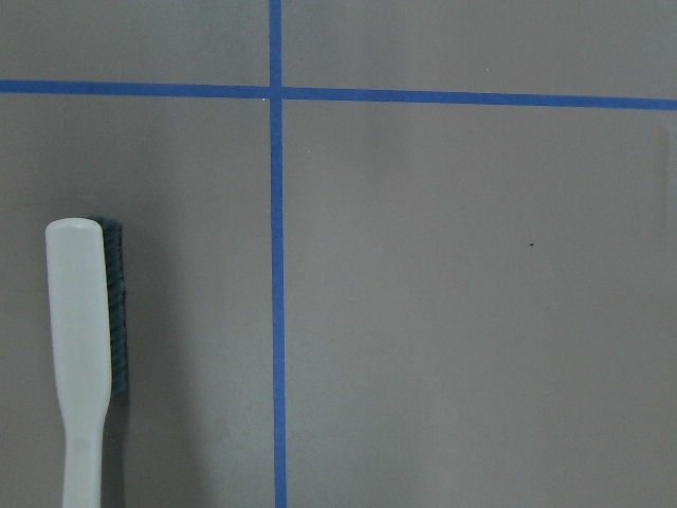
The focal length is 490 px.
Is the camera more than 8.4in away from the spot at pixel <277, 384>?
yes

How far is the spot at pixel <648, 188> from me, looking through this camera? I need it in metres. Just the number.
0.455

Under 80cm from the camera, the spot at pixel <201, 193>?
yes

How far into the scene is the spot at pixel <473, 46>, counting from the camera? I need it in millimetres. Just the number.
429

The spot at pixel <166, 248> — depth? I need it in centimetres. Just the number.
40.2

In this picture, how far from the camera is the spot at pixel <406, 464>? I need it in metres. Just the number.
0.435

